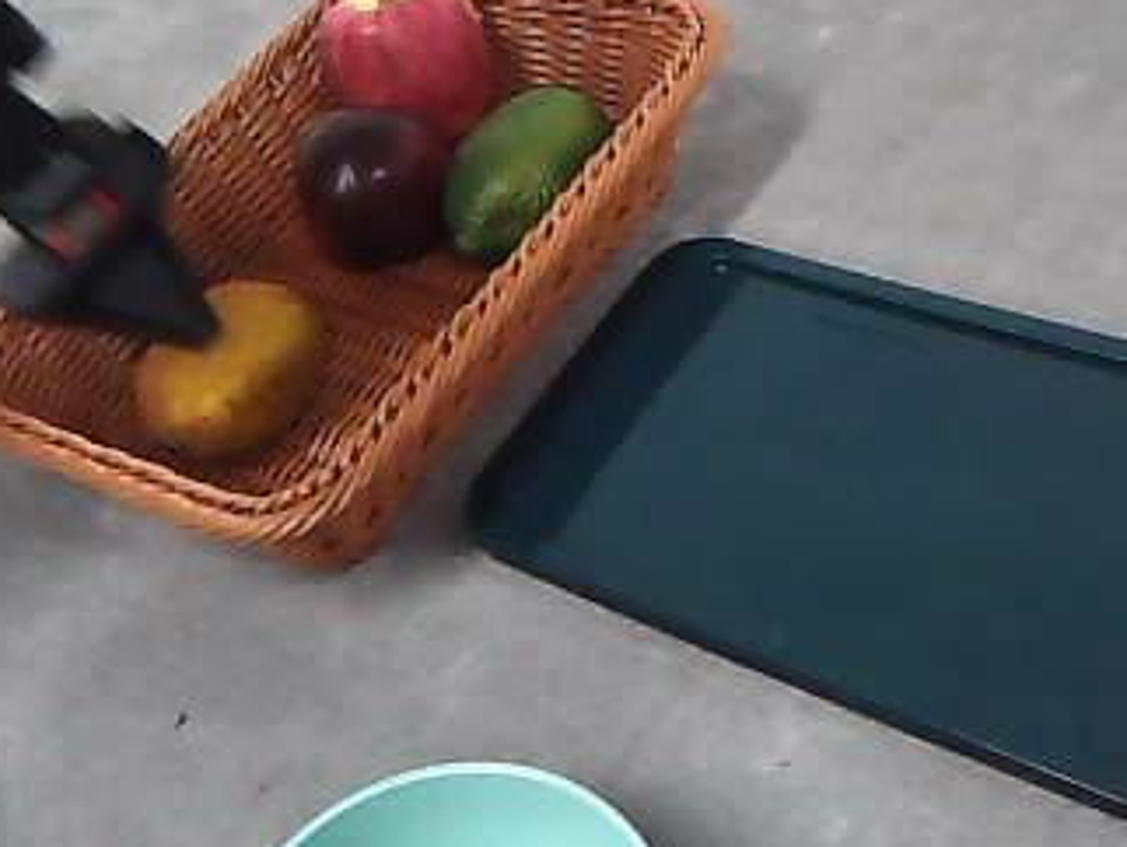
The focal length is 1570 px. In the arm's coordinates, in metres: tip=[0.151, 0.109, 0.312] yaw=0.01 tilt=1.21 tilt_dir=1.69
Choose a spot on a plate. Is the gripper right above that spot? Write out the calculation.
Plate: pixel (943, 502)
Spot straight below the gripper: below the image
Error right in the image ≈ 0.049 m
Error up in the image ≈ 0.280 m
Image right, in the arm's axes = (cos(yaw), sin(yaw)) = (cos(0.01), sin(0.01)) = (1.000, 0.010)
Image up, in the arm's axes = (-sin(yaw), cos(yaw)) = (-0.010, 1.000)
Move = error right × image right + error up × image up = 0.049 × (1.000, 0.010) + 0.280 × (-0.010, 1.000) = (0.046, 0.280) m
Target = tip + move = (0.151, 0.109) + (0.046, 0.280) = (0.197, 0.389) m
Distance to move = √(0.046² + 0.280²) = 0.284 m
Lined up (within 0.02 m)? 0.284 ≥ 0.02, so no
